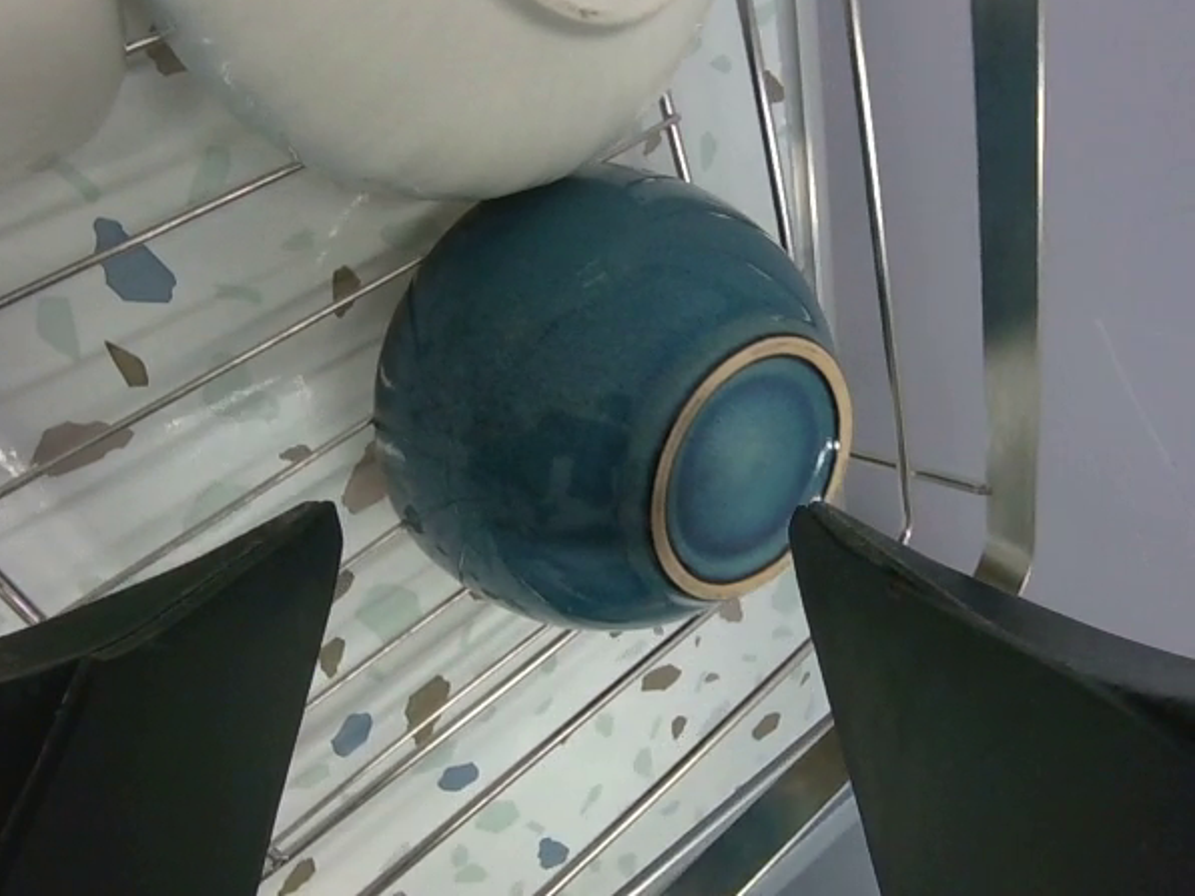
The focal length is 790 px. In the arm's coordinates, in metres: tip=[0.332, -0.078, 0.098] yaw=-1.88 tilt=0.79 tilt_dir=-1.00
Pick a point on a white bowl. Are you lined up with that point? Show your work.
White bowl: pixel (414, 55)
Spot straight below the gripper: (536, 505)
Error right in the picture ≈ -0.022 m
Error up in the picture ≈ 0.080 m
Picture right, in the arm's axes = (cos(yaw), sin(yaw)) = (cos(-1.88), sin(-1.88)) = (-0.304, -0.953)
Picture up, in the arm's axes = (-sin(yaw), cos(yaw)) = (0.953, -0.304)
Move = error right · picture right + error up · picture up = -0.022 · (-0.304, -0.953) + 0.080 · (0.953, -0.304) = (0.083, -0.003) m
New position = tip + move = (0.332, -0.078) + (0.083, -0.003) = (0.415, -0.081) m
Length of the move = √(0.083² + (-0.003)²) = 0.083 m
Lined up (within 0.02 m)? 0.083 ≥ 0.02, so no
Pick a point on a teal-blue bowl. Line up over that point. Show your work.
Teal-blue bowl: pixel (574, 415)
Spot straight below the gripper: (536, 505)
Error right in the picture ≈ 0.007 m
Error up in the picture ≈ 0.018 m
Picture right, in the arm's axes = (cos(yaw), sin(yaw)) = (cos(-1.88), sin(-1.88)) = (-0.304, -0.953)
Picture up, in the arm's axes = (-sin(yaw), cos(yaw)) = (0.953, -0.304)
Move = error right · picture right + error up · picture up = 0.007 · (-0.304, -0.953) + 0.018 · (0.953, -0.304) = (0.015, -0.012) m
New position = tip + move = (0.332, -0.078) + (0.015, -0.012) = (0.347, -0.090) m
Length of the move = √(0.015² + (-0.012)²) = 0.019 m
Lined up before moving (within 0.02 m)? 0.019 < 0.02, so yes
